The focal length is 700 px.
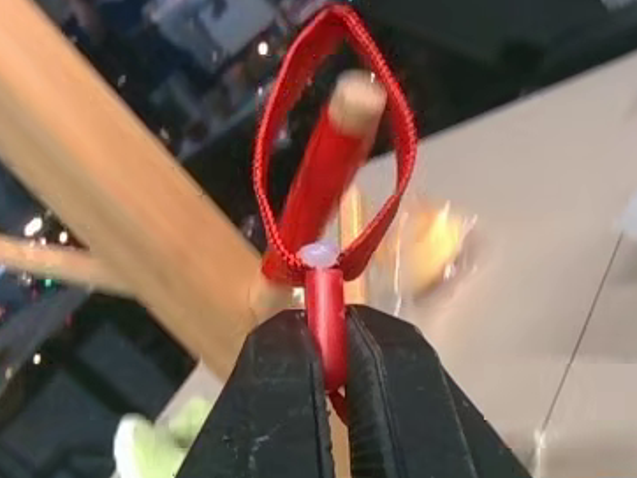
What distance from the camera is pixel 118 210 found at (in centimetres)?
14.6

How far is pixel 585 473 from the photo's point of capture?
29.3 cm

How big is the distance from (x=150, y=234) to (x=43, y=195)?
0.081ft

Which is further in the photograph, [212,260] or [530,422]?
[530,422]

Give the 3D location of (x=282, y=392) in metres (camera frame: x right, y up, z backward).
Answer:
(-0.004, -0.016, -0.073)

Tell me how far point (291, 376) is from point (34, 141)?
0.297ft

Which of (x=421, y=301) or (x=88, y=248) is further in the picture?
(x=421, y=301)

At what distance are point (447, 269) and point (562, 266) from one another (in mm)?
86

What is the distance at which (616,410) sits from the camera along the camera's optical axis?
1.024ft

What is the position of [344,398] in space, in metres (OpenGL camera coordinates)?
(0.003, -0.021, -0.093)

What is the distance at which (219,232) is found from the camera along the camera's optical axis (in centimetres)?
15.4

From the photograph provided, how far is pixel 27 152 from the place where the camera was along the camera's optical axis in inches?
5.48

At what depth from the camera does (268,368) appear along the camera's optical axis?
7.7 cm

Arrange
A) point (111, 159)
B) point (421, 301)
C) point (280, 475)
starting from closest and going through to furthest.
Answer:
point (280, 475) < point (111, 159) < point (421, 301)

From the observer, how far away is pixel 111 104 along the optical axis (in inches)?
5.75

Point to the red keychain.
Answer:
[329, 150]

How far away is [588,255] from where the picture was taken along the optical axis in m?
0.41
